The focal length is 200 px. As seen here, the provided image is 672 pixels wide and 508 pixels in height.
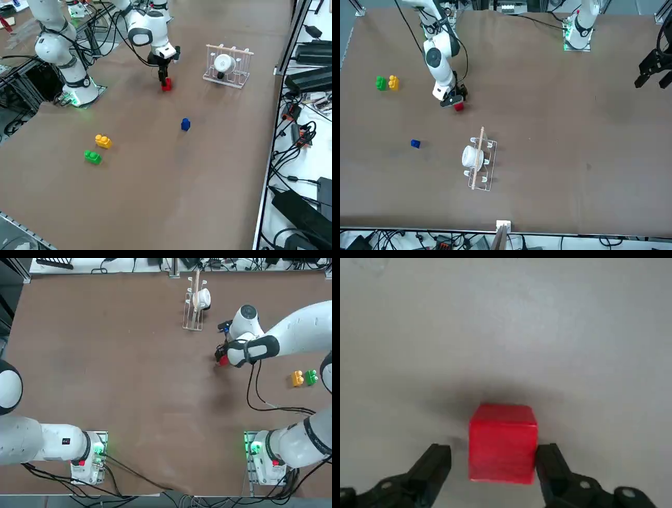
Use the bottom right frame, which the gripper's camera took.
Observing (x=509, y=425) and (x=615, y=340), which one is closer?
(x=509, y=425)

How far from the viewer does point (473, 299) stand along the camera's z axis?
0.17 m

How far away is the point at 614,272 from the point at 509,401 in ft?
0.47

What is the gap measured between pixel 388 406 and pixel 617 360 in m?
0.21

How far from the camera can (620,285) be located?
17.1 cm

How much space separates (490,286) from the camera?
0.17m

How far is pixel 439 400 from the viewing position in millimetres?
186

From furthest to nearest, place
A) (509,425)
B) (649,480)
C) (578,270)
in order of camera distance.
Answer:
(649,480) > (578,270) > (509,425)

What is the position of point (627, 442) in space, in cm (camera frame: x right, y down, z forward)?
(11.4, 5.4, 18.9)

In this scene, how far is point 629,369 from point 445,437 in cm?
18.0

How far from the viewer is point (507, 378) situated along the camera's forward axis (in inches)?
7.19

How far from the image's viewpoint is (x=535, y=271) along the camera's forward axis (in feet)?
0.56

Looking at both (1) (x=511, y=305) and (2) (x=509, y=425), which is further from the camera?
(1) (x=511, y=305)

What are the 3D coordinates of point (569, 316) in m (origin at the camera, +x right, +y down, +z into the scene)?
(0.055, -0.060, 0.175)

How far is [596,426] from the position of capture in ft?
0.61

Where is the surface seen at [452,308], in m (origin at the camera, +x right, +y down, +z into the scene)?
(-0.048, -0.067, 0.176)

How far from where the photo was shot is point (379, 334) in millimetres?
180

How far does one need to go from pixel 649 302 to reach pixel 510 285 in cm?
12.1

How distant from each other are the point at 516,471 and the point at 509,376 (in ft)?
0.27

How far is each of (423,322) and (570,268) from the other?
137 millimetres

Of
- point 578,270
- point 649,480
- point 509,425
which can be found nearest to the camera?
point 509,425

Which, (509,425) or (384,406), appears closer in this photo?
(509,425)

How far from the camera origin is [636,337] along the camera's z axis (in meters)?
0.18
